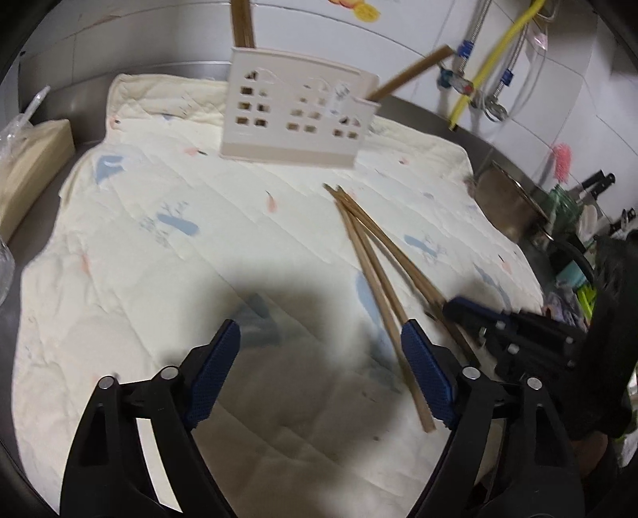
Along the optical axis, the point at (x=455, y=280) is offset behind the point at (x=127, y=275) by 0.100 metres.
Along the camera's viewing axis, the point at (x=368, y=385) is 0.146 metres out.
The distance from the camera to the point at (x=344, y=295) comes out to 0.191 metres.
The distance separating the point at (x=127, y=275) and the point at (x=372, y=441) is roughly 0.205 metres.
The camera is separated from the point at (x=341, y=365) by 0.152 metres.
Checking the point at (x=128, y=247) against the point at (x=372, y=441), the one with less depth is the point at (x=372, y=441).
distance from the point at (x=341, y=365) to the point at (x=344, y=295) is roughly 0.057 metres
